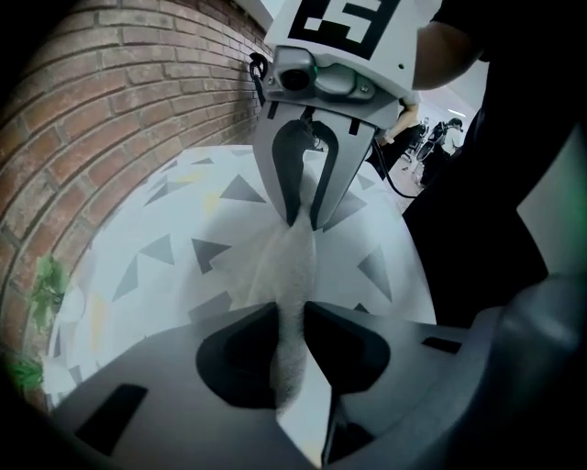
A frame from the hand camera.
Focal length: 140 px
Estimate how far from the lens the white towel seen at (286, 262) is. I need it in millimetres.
It's about 119 mm away.
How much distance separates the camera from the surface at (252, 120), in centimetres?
Estimated at 78.6 cm.
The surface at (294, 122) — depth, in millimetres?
I'd say 94 mm.
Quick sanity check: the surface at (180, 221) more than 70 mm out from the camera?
yes
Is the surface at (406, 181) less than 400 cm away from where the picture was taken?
yes
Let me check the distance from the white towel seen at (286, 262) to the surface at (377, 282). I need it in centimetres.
About 11.2 cm apart.
